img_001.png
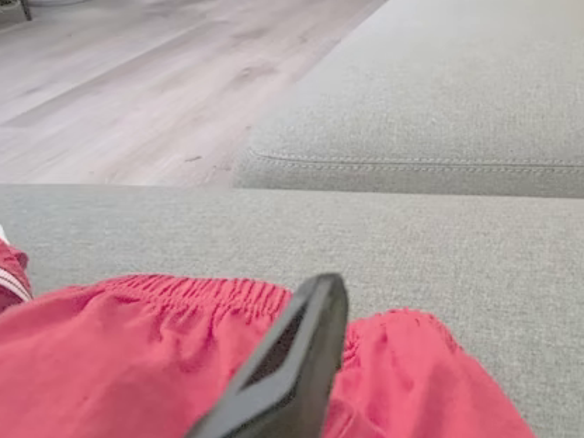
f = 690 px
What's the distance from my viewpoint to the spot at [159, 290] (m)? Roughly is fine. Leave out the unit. 0.25
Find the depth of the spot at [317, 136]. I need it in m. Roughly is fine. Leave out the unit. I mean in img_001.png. 0.63
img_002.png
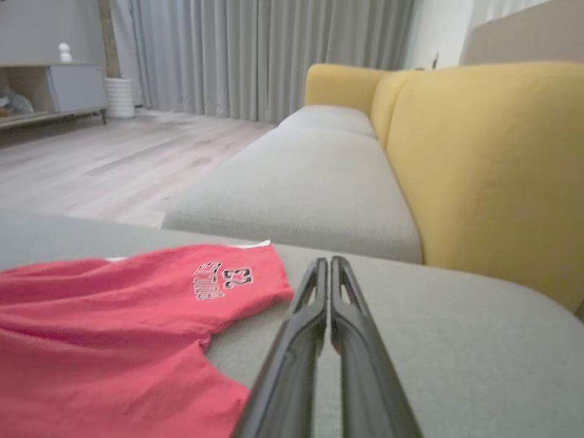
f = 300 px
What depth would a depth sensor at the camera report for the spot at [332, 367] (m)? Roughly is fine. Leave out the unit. 0.27
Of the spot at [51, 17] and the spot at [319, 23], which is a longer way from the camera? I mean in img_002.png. spot at [319, 23]
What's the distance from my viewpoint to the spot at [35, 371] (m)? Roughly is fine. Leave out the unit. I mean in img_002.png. 0.22
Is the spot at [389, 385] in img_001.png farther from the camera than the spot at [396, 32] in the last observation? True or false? false
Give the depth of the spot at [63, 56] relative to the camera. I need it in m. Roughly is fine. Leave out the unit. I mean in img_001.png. 2.52
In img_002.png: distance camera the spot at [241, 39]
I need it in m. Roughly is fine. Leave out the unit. 3.41
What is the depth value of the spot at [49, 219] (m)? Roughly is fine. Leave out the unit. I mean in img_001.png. 0.46
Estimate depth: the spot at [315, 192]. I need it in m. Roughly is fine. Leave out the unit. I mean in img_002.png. 0.73
